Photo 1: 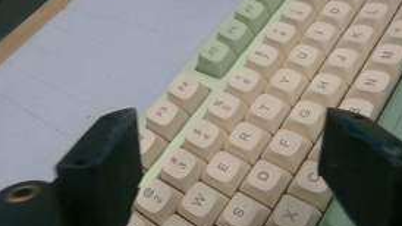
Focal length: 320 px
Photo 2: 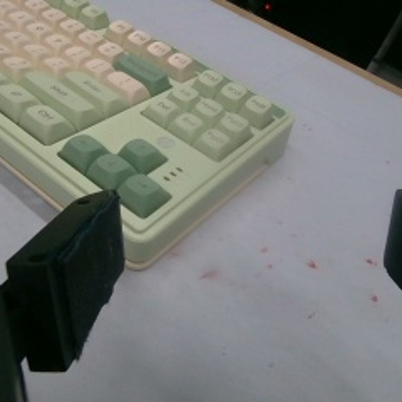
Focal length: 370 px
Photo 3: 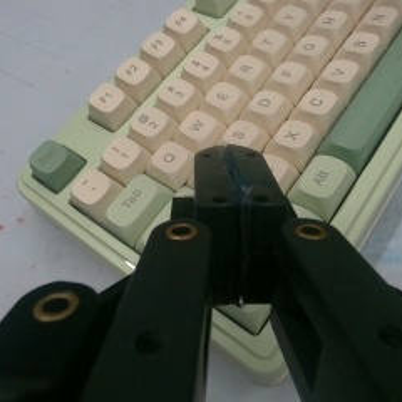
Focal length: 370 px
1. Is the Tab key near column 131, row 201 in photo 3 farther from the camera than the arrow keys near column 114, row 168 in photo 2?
no
